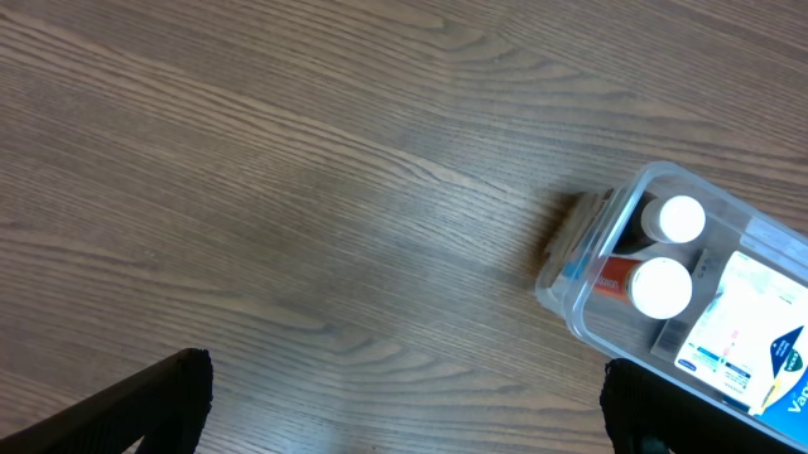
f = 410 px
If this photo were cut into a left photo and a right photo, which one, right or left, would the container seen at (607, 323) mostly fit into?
right
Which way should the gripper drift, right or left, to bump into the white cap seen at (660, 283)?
right
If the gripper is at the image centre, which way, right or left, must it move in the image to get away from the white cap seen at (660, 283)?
left
